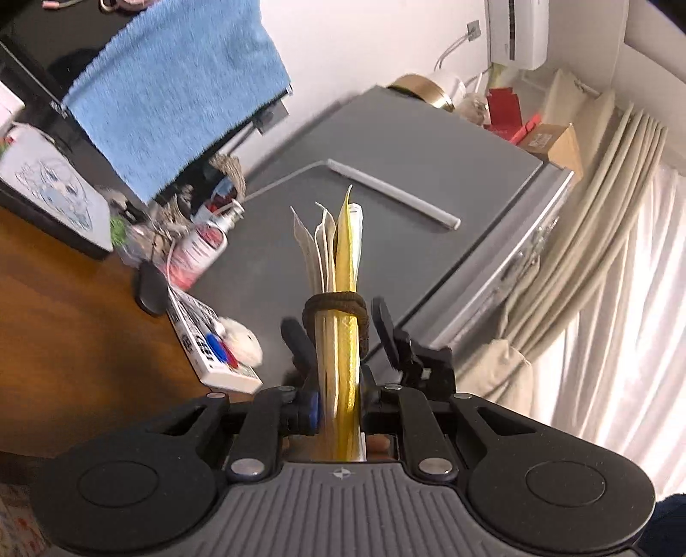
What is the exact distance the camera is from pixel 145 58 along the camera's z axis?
0.311m

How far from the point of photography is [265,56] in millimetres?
456

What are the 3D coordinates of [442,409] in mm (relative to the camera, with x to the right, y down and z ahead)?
(30, 34, 91)

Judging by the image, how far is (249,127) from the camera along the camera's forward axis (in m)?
0.676

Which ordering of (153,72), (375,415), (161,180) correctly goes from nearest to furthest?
(375,415), (153,72), (161,180)

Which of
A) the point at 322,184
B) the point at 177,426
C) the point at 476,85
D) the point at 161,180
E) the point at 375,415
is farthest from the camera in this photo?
the point at 476,85

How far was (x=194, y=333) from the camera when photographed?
0.420 metres

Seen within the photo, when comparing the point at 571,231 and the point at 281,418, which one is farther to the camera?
the point at 571,231

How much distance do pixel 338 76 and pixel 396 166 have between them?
38.2 centimetres

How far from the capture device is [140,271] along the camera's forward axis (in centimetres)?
40.2

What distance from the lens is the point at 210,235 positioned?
0.528 metres

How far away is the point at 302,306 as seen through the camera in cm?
53.7

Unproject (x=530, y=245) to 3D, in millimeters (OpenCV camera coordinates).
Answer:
(340, -99, 505)

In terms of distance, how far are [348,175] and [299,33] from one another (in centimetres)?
40.1

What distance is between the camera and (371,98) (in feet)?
2.245

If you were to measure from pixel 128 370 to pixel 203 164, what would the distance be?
0.440 m

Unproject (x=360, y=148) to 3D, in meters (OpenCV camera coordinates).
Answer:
(0.036, -0.323, 0.628)

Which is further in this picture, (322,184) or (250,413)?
(322,184)

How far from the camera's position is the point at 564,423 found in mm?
693

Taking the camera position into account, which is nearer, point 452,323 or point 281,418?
point 281,418

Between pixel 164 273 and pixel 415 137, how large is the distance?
0.561 meters

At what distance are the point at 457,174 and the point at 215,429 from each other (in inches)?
23.21

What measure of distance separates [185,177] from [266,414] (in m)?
0.596
